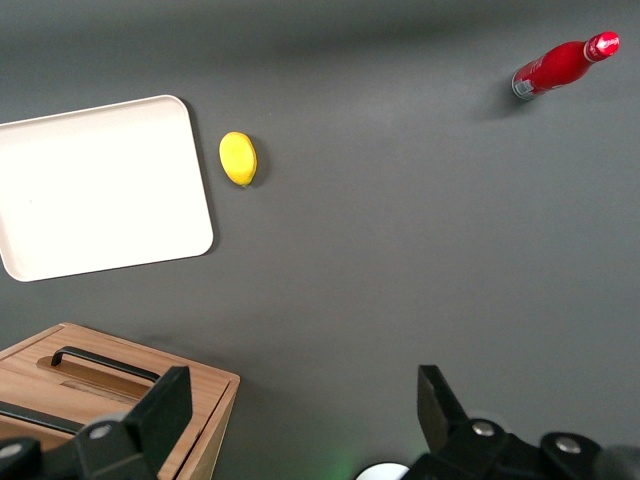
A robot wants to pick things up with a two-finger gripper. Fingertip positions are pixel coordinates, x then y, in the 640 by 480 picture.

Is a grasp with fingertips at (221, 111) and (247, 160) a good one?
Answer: No

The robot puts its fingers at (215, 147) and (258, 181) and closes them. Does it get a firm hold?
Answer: Yes

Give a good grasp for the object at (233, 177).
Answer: [[221, 168], [261, 150]]

